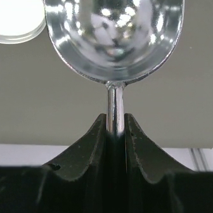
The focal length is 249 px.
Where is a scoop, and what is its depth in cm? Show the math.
Location: (113, 5)
Opposite edges: (49, 32), (180, 32)
Size in the image = 180 − 49 = 131 px
Real size ≈ 5.5 cm
Distance = focal length × real size / size in the image = 249 × 5.5 / 131 = 10.5 cm
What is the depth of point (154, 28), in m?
0.104
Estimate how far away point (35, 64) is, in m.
0.327
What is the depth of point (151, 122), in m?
0.533
